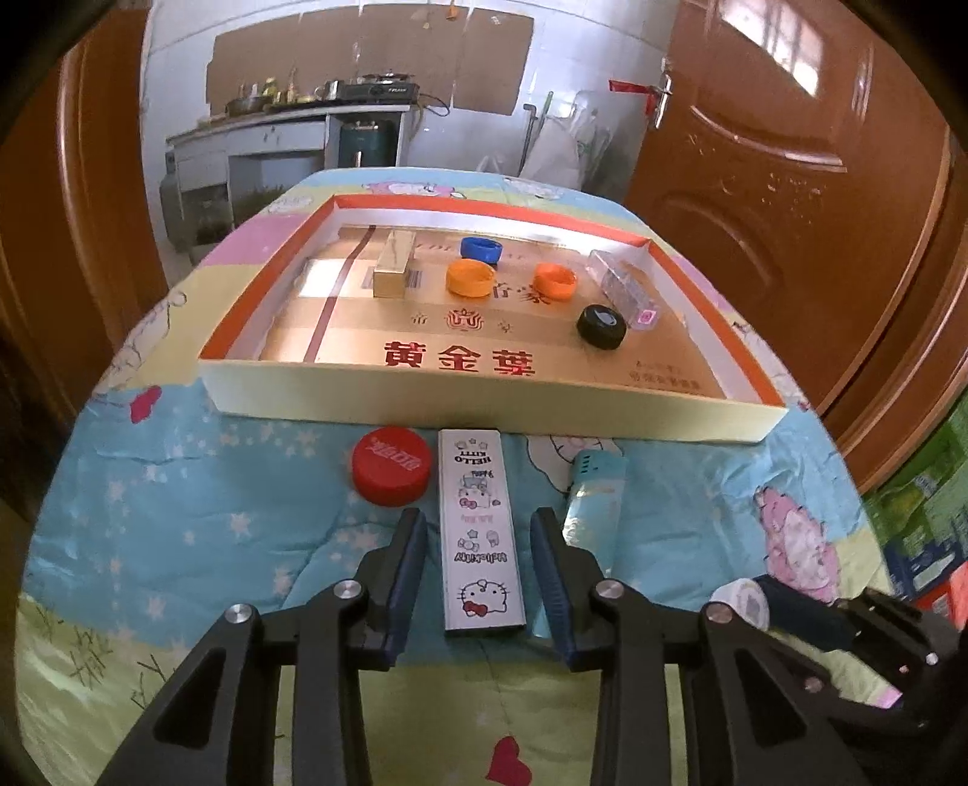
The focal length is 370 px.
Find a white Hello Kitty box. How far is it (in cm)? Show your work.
Location: (481, 532)
Endpoints: (439, 531), (512, 527)
Span in the image = sqrt((512 - 439)**2 + (531 - 527)**2) = 73 px
True span ~ 2.4 cm
Distance from the camera = focal length * true span / span in the image = 370 * 2.4 / 73 = 12.2 cm
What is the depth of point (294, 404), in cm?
13.7
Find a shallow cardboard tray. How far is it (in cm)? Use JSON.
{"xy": [484, 402], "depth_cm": 14.3}
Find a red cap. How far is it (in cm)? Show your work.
Location: (392, 464)
Endpoints: (350, 467), (432, 467)
Span in the image = 432 - 350 = 82 px
True span ~ 3.0 cm
Distance from the camera = focal length * true span / span in the image = 370 * 3.0 / 82 = 13.5 cm
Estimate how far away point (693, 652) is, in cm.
6.2
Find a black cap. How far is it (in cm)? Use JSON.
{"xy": [601, 327], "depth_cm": 20.3}
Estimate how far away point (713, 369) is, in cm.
22.5
